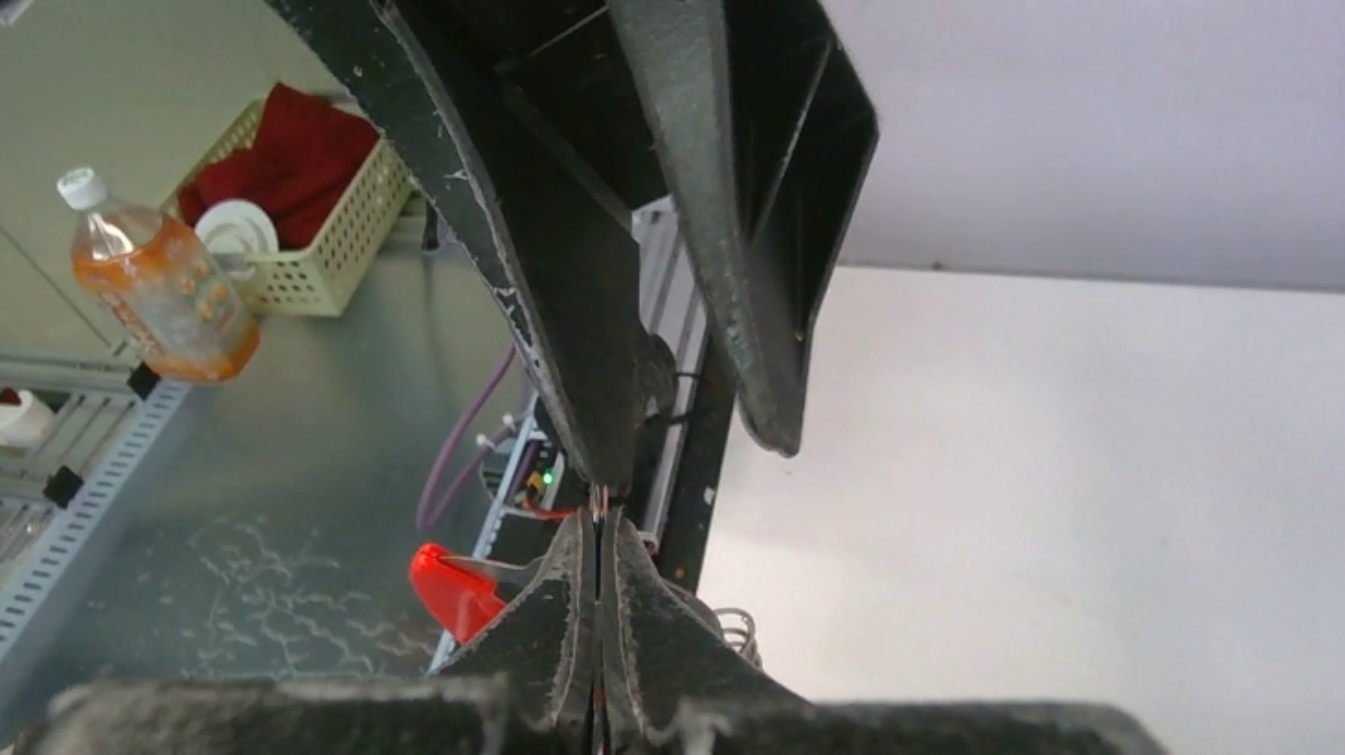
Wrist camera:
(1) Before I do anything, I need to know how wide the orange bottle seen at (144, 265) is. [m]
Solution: That'd be about 0.088 metres.
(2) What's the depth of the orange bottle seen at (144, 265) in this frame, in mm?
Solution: The depth is 620 millimetres.
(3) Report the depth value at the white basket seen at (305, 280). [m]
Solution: Looks like 0.720 metres.
